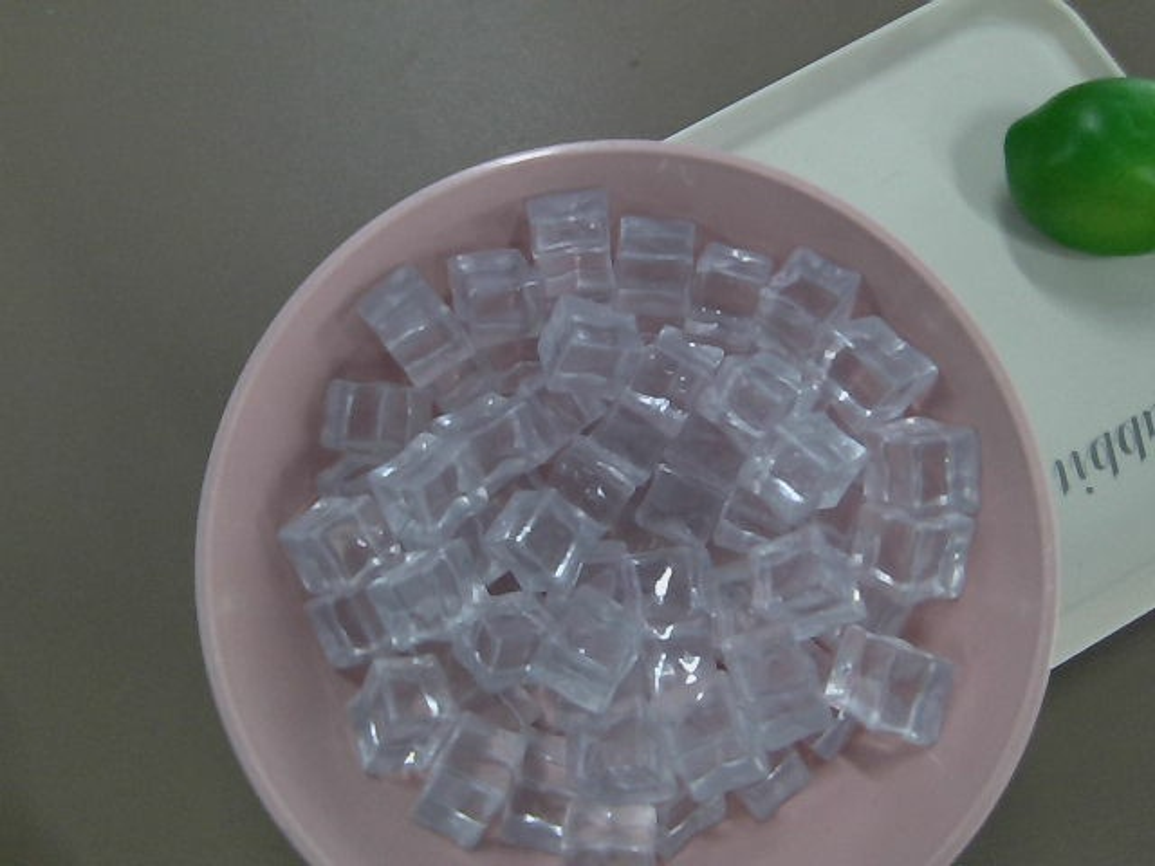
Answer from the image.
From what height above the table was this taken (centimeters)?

29.4 cm

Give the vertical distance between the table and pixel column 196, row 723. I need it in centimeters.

0.0 cm

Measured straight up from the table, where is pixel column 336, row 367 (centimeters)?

7.4 cm

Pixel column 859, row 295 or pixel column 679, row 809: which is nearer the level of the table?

Pixel column 679, row 809

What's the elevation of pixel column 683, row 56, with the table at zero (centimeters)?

0.0 cm

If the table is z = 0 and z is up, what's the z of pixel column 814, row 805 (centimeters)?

5.3 cm

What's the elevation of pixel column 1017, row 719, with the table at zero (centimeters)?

9.2 cm

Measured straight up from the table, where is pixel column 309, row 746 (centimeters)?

7.2 cm

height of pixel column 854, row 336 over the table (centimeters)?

7.7 cm

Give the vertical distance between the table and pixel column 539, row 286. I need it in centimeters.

7.3 cm

